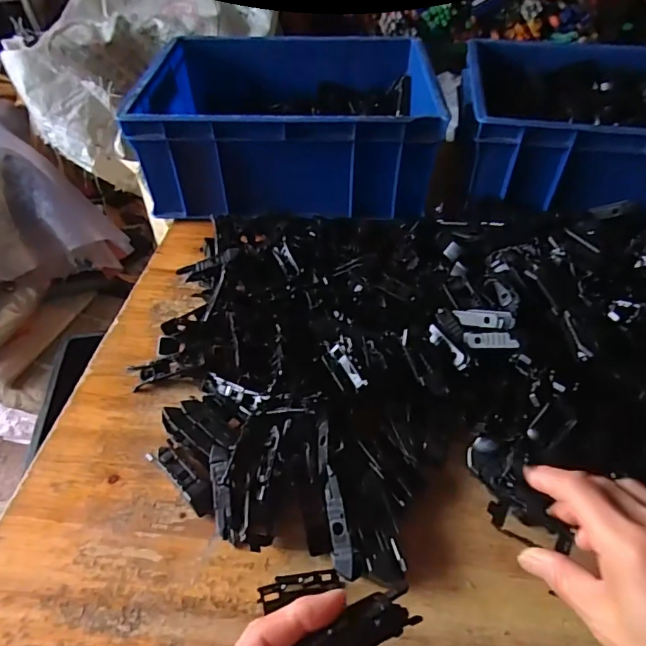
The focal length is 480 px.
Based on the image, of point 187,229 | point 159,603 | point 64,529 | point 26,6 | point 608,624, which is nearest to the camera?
point 608,624

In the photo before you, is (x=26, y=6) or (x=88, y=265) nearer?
(x=88, y=265)

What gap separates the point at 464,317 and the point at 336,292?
118 mm

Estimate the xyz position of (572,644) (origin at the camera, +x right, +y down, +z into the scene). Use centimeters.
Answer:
(14.5, 18.7, 28.0)

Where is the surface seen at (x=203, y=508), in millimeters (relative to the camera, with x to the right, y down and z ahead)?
(-81, 126, 326)

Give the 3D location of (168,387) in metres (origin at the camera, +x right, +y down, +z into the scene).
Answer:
(-0.132, 0.055, 0.409)

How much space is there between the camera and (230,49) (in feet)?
2.196

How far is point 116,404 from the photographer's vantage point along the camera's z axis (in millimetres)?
394

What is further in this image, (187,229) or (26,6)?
(26,6)

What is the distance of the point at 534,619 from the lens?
28.9 centimetres

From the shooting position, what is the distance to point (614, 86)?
608 millimetres

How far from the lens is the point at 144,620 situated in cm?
28.7

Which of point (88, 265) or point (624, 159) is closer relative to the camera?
point (624, 159)

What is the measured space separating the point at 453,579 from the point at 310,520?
0.097 meters

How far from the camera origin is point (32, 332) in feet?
4.047

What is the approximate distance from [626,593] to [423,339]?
21.0 cm

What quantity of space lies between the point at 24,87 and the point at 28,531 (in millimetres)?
1235

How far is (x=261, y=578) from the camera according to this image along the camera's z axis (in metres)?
0.304

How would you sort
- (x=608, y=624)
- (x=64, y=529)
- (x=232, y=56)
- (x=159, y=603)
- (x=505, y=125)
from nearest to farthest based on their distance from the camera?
1. (x=608, y=624)
2. (x=159, y=603)
3. (x=64, y=529)
4. (x=505, y=125)
5. (x=232, y=56)

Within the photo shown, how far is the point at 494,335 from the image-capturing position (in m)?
0.372

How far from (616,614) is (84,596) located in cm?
29.4

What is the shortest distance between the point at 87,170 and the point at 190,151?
875 millimetres

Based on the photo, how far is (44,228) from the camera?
4.091 feet
